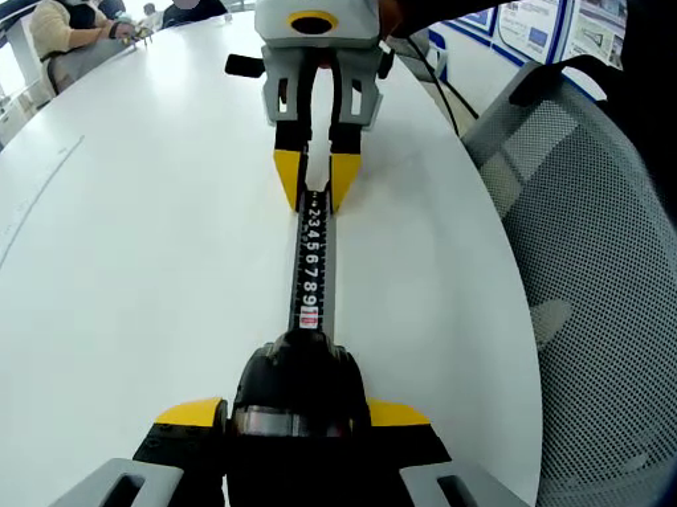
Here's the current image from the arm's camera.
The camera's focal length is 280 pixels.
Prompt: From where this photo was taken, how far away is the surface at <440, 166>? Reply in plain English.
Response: Looking through the camera, the surface at <440, 166> is about 28.5 centimeters away.

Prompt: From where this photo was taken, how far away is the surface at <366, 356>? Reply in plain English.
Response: Looking through the camera, the surface at <366, 356> is about 17.1 centimeters away.

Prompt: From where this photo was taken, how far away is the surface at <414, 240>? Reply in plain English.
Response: Looking through the camera, the surface at <414, 240> is about 22.5 centimeters away.

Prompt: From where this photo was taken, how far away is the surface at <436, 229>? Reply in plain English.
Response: Looking through the camera, the surface at <436, 229> is about 23.4 centimeters away.

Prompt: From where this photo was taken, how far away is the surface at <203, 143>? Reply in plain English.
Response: Looking through the camera, the surface at <203, 143> is about 27.6 centimeters away.

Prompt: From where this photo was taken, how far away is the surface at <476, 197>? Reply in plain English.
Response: Looking through the camera, the surface at <476, 197> is about 26.3 centimeters away.

